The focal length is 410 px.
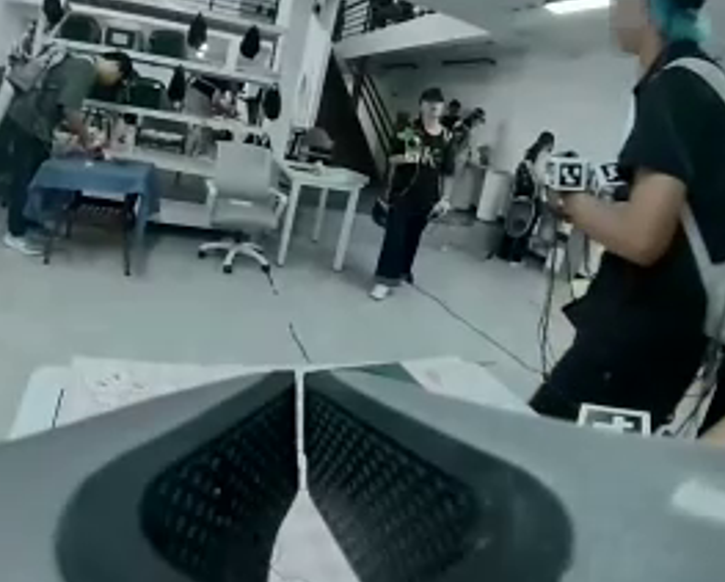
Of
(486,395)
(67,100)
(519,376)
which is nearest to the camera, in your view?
(486,395)

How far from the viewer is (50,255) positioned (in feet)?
7.477

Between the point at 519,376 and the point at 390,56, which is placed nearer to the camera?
the point at 519,376

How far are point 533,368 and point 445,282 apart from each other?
1310 millimetres

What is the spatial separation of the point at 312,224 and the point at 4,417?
11.018 feet

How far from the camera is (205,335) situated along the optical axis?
2159 millimetres

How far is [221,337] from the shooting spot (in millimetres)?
2177

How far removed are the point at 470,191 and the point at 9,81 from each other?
5362mm

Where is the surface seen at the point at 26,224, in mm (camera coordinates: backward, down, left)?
(-2165, -306, 2157)

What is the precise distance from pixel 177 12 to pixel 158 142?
129.1cm

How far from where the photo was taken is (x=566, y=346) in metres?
3.131

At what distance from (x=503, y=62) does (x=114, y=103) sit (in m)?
5.043

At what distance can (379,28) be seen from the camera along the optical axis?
4.632 metres

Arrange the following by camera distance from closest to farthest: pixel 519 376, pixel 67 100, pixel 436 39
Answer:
pixel 67 100 < pixel 519 376 < pixel 436 39

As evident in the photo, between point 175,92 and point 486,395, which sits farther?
point 175,92

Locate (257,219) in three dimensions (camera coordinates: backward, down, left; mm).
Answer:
(-2953, -506, 761)

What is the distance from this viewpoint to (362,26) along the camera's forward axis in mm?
4675

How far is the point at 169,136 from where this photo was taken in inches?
133.81

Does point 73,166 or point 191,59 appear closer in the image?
point 73,166

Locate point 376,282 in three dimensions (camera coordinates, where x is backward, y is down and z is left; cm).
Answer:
(-329.6, -6.0, -10.7)

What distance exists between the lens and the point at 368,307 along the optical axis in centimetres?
298.3

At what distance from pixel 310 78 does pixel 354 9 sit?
4.001ft

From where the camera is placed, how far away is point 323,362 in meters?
2.264
